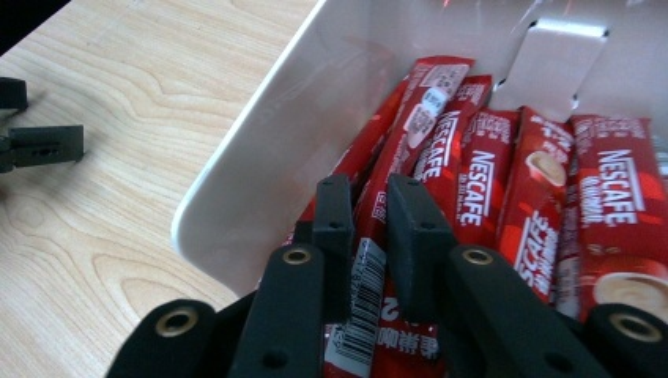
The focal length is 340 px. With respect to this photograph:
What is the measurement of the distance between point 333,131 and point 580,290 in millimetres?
84

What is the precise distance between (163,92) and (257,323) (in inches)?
10.09

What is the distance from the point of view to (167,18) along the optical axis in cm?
30.7

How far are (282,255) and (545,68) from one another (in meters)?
0.132

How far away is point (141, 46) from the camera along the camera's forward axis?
0.293m

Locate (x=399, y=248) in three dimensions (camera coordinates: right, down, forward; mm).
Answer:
(16, 14, 82)

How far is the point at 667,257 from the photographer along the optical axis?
0.084m

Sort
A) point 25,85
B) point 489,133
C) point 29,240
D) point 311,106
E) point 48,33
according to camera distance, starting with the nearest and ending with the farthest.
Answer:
1. point 311,106
2. point 489,133
3. point 29,240
4. point 25,85
5. point 48,33

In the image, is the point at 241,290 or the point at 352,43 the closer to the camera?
the point at 241,290

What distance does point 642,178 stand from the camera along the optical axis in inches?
4.15

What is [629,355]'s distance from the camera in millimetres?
50

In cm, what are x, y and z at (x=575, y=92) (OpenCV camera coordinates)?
(10.0, -4.0, 14.0)

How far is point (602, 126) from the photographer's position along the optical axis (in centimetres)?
13.5

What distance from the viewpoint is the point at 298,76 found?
0.305 ft

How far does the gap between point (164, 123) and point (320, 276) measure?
22.5cm

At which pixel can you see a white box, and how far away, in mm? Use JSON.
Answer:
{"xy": [260, 164], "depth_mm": 90}

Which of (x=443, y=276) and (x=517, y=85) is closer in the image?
(x=443, y=276)

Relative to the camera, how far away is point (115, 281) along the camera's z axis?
0.625 feet
